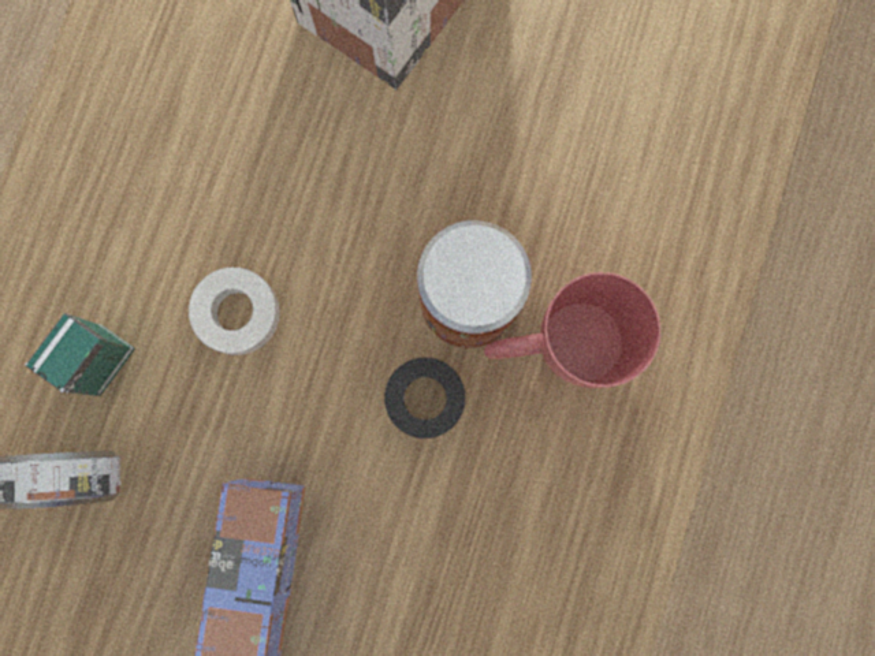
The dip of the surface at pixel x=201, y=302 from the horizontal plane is 0°.
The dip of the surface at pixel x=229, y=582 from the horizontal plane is 0°.
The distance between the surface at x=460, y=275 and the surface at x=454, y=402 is 12.0 centimetres.
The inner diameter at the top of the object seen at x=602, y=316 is 7.5 centimetres.
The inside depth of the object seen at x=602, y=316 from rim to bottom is 8.6 centimetres.
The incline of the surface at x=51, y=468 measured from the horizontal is 20°.
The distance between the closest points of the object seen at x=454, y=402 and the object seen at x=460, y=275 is 1.5 centimetres.
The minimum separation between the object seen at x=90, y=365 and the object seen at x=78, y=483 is 4.1 centimetres.
